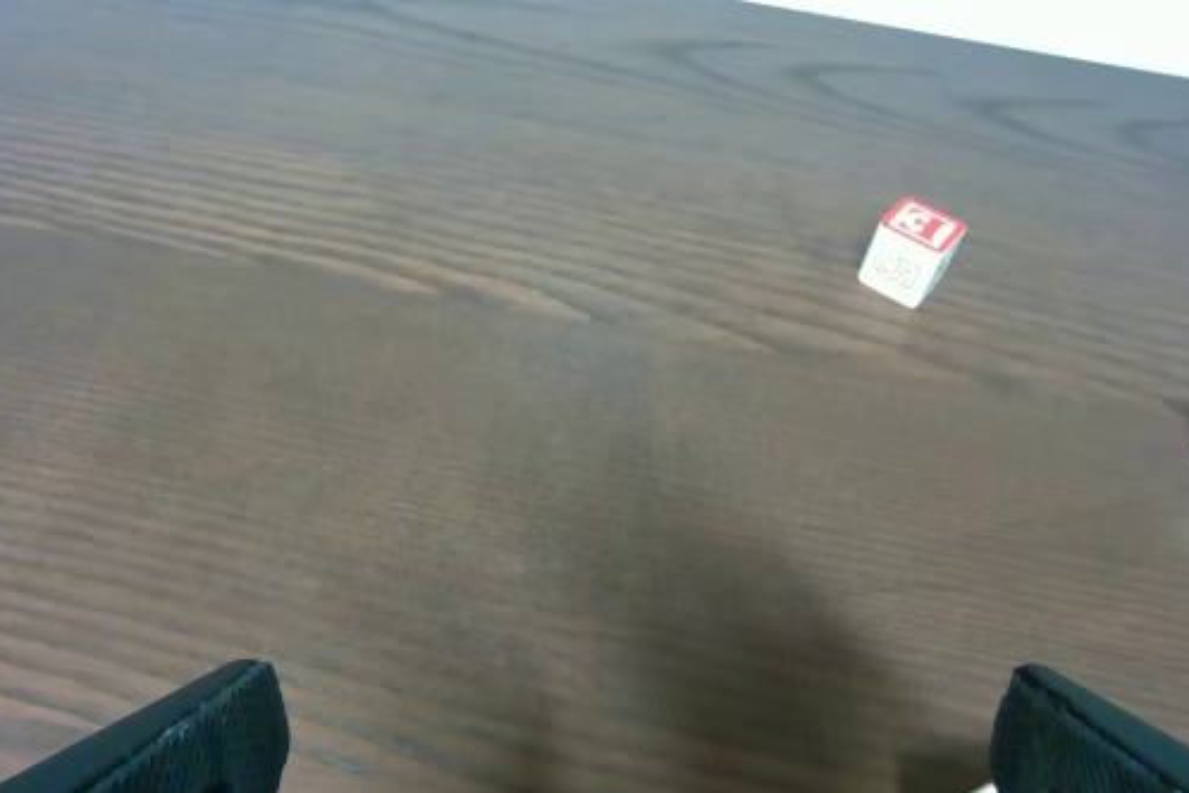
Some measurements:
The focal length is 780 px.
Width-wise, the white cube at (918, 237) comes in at 33 millimeters.
